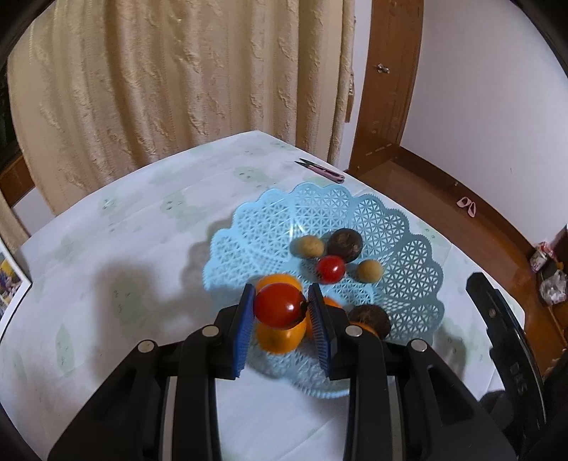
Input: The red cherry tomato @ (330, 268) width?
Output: 0.028 m
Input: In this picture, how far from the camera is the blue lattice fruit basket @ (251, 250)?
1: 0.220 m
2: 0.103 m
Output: 1
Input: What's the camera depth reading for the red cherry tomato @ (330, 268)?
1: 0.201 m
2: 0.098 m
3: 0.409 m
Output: 1
